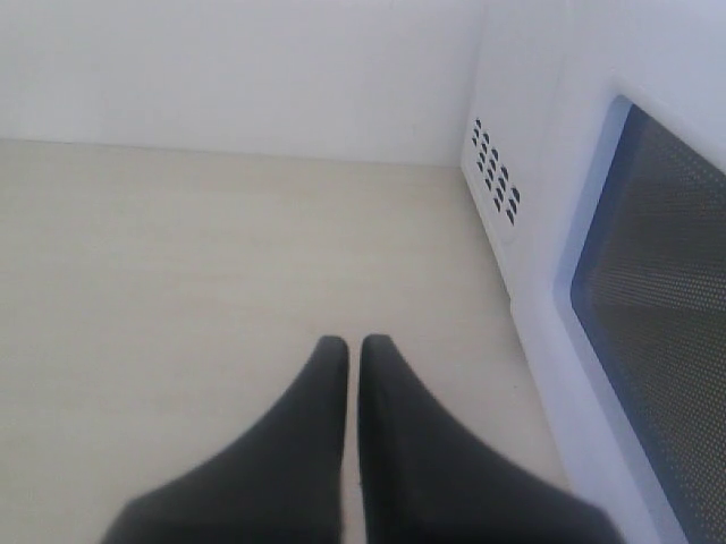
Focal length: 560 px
Camera-to-surface at (161, 176) range?
1) 597 millimetres
2) 294 millimetres
3) 1210 millimetres
1
Tell which is farther away: the surface at (59, 387) or the surface at (50, 254).
1) the surface at (50, 254)
2) the surface at (59, 387)
1
Find the distance between the surface at (161, 176) and the surface at (565, 322).
1) 659 millimetres
2) 443 millimetres
2
What's the depth of the surface at (565, 322) in this frame?
1) 327 millimetres
2) 1351 millimetres
3) 842 millimetres
4) 524 millimetres
1
